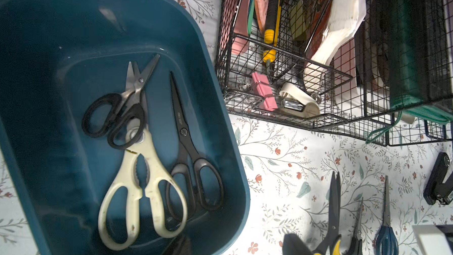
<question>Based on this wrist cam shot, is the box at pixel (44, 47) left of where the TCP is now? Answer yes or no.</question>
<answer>yes</answer>
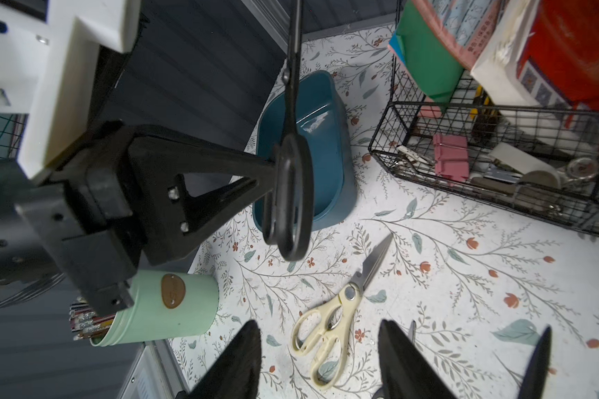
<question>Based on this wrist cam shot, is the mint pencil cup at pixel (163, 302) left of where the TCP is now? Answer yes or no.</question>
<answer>yes</answer>
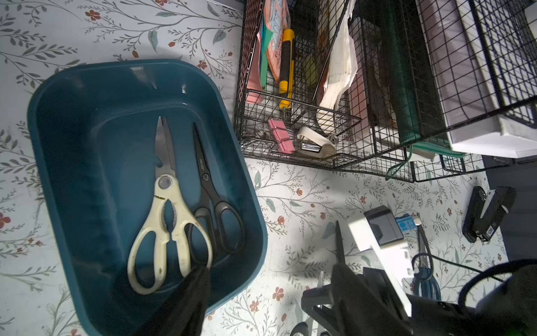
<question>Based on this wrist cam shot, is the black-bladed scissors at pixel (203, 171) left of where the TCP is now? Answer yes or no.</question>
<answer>yes</answer>
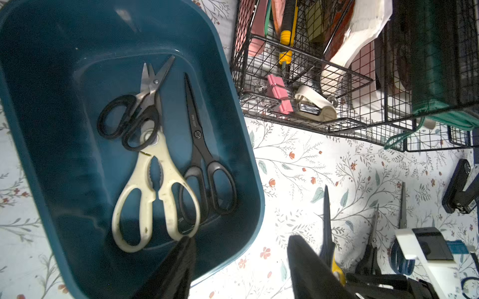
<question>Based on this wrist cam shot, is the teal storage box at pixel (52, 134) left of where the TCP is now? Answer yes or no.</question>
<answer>yes</answer>
